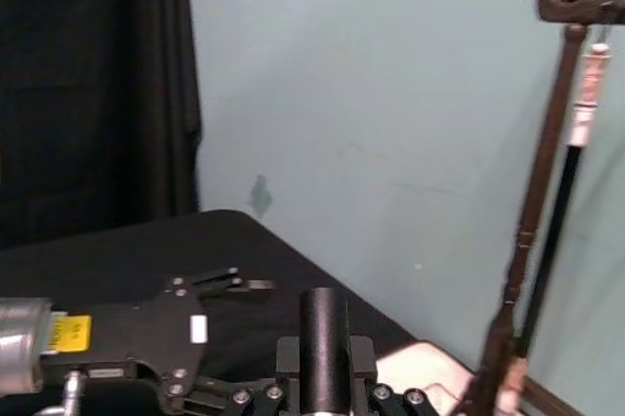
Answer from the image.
What is the longest measurement of the black cylinder @ (324, 355) (centimetres)?
=> 4
With the gripper opened to 3 centimeters, will the black cylinder @ (324, 355) fit between the fingers? Return a boolean.
=> True
